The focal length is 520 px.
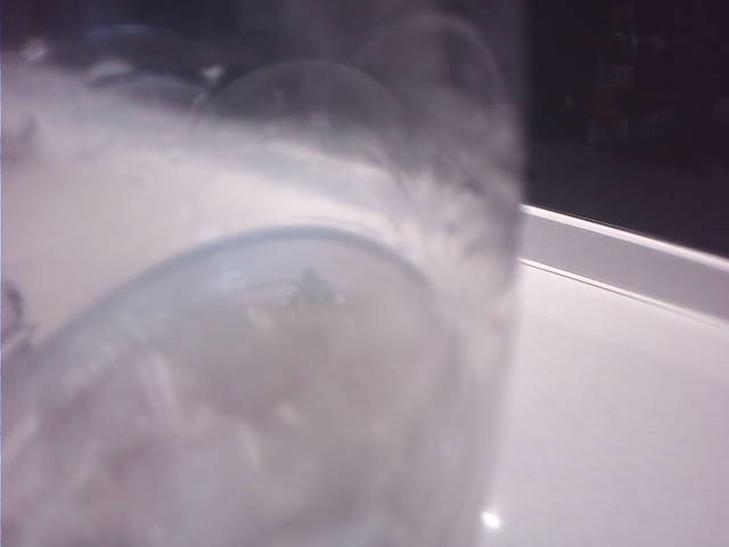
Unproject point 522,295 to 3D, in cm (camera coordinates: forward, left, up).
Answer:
(47.6, -13.9, -2.2)

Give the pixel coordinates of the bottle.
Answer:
[261, 376]

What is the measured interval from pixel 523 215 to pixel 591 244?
0.230 ft

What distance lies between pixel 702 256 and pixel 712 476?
24.3cm

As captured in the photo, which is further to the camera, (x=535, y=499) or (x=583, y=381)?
(x=583, y=381)

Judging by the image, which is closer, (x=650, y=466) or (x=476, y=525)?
(x=476, y=525)

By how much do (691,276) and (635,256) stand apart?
0.171 feet

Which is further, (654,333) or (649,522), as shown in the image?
(654,333)

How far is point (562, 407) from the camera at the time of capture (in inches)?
13.45

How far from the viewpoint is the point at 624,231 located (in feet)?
1.637

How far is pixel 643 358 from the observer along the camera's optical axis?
416 mm

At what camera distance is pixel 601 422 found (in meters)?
0.336

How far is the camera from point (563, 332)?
431 mm

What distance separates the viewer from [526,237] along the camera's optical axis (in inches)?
20.66

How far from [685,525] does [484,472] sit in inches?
4.27

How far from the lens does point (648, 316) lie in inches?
19.15

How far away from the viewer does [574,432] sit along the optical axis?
1.055 ft

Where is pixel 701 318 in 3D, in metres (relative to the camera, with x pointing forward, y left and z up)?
(0.495, -0.314, -0.044)
